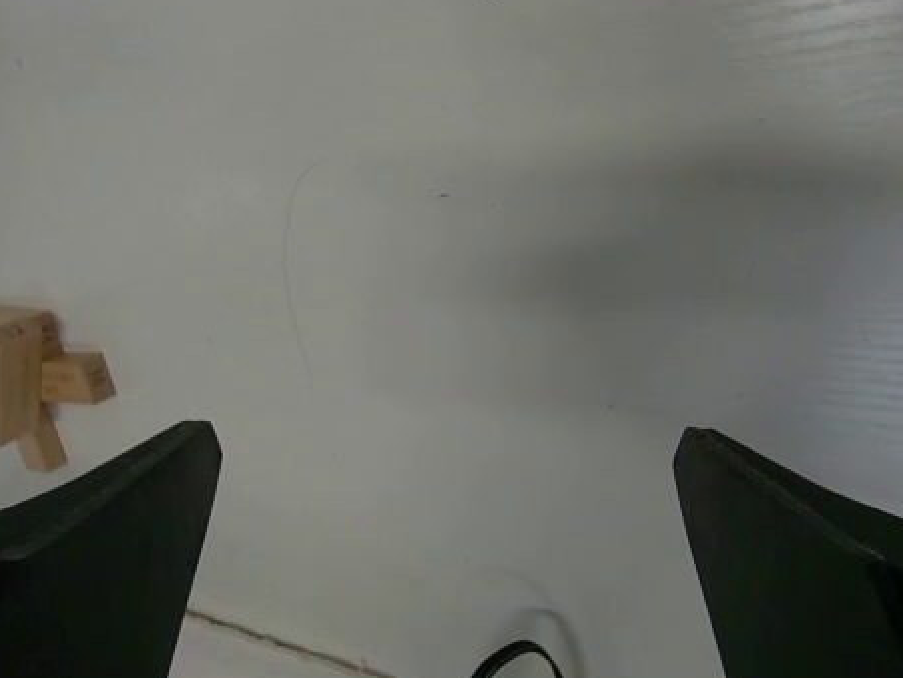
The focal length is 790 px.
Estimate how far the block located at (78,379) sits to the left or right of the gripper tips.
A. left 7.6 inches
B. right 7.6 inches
A
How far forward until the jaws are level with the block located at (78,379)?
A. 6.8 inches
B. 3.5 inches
A
